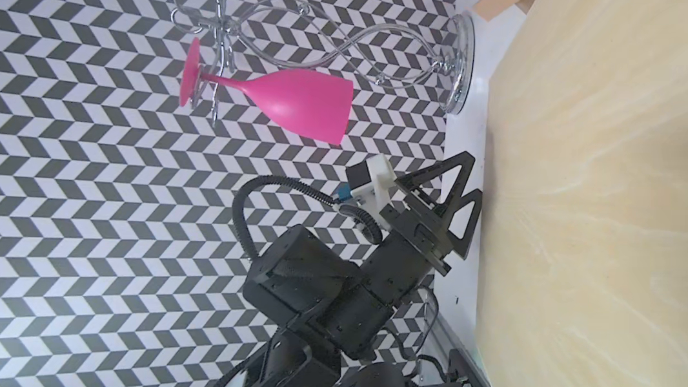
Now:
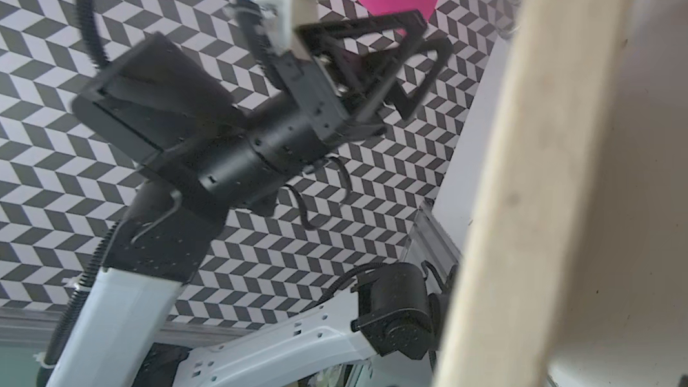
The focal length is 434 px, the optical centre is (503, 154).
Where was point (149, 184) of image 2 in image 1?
moved
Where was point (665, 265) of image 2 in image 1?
hidden
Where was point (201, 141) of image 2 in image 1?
moved
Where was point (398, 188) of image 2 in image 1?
hidden
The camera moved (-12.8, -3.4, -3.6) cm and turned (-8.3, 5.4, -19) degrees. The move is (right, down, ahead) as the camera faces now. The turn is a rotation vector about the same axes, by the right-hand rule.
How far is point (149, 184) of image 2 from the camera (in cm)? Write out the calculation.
Same point in image 1: it moved, so can't triangulate
Depth ≈ 32.5 cm
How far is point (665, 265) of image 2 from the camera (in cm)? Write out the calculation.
Same point in image 1: hidden, so can't triangulate
Depth ≈ 33.7 cm
